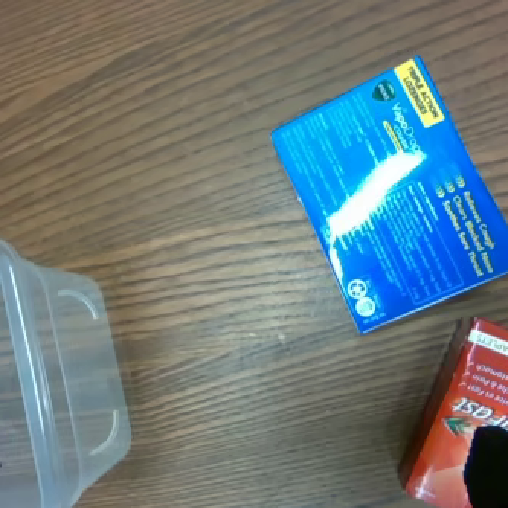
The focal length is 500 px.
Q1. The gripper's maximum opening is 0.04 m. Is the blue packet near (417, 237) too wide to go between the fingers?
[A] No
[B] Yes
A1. B

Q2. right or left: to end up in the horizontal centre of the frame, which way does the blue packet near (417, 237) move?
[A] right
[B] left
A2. B

